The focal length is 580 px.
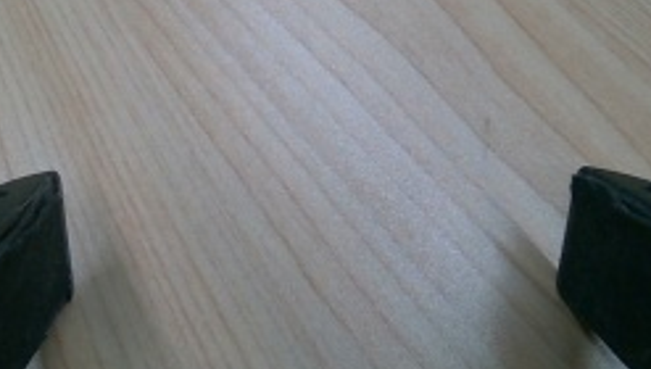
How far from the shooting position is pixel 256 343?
0.313 feet

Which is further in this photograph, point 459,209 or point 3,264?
point 459,209

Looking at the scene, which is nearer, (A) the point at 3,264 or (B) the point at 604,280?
(A) the point at 3,264

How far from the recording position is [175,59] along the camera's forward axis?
0.12 meters

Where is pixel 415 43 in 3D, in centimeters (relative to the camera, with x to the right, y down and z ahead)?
(1.9, -3.1, 12.6)

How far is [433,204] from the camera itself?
0.11 meters

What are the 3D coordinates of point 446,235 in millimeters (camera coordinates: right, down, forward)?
(22, 9, 108)

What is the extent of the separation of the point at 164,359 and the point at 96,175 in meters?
0.04

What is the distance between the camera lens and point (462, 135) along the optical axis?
0.12m

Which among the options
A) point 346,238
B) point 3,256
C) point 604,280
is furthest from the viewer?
point 346,238

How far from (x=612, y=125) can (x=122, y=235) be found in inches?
3.87

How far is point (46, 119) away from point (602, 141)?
111 millimetres

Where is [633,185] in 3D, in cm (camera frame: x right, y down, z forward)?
(4.2, 0.0, 8.4)

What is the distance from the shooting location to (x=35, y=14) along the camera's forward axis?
0.12 metres

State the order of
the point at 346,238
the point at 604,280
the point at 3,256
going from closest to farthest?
the point at 3,256, the point at 604,280, the point at 346,238

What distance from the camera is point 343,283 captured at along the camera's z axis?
102 millimetres

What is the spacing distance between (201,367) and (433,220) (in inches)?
1.92

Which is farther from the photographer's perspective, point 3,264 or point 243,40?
point 243,40

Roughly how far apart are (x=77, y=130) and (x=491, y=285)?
3.26 inches

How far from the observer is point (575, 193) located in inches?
3.51

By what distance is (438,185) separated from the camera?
0.11 m

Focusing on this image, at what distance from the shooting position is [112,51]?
0.12 m

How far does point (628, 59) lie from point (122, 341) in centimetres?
11.7
